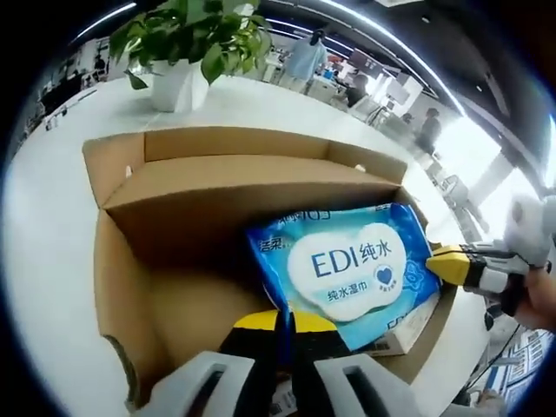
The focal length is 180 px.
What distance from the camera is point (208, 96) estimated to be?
1.260 ft

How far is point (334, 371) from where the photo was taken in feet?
0.15

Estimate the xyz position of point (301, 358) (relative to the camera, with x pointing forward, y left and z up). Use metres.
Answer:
(0.060, -0.006, -0.053)

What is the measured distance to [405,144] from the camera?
2337mm

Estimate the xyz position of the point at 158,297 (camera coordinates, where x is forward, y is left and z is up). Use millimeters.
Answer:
(113, 103, -57)

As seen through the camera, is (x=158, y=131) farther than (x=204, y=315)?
Yes

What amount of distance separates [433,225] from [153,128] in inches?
28.68

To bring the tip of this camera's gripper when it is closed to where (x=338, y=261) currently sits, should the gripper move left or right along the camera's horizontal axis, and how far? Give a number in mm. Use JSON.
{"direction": "right", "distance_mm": 42}

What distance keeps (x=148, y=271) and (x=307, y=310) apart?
0.420 ft

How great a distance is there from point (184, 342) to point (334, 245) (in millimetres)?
144

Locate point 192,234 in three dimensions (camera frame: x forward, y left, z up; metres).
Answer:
(0.119, 0.067, -0.006)

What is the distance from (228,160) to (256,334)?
0.572 ft

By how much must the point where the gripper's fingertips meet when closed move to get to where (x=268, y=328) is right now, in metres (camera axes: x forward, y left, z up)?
(-0.041, 0.007, -0.002)

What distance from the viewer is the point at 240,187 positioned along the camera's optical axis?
0.367ft

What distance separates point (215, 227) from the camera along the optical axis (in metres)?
0.12

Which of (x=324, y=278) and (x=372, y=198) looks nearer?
(x=324, y=278)

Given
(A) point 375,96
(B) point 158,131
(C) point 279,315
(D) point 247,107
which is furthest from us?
(A) point 375,96

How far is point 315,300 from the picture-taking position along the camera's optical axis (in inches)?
4.74

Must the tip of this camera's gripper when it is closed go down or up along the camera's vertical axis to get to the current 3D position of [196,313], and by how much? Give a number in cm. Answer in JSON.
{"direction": "down", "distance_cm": 2.0}

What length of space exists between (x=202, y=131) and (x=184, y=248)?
154 millimetres

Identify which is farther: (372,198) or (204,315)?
(372,198)

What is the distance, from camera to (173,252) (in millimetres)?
121

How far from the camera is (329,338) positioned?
7.2 cm

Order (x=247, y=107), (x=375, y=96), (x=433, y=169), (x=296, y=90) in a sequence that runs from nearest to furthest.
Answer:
1. (x=247, y=107)
2. (x=296, y=90)
3. (x=375, y=96)
4. (x=433, y=169)

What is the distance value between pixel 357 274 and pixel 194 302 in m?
0.13

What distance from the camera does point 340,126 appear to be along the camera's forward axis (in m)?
0.56

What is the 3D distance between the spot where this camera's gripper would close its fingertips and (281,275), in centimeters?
1.6
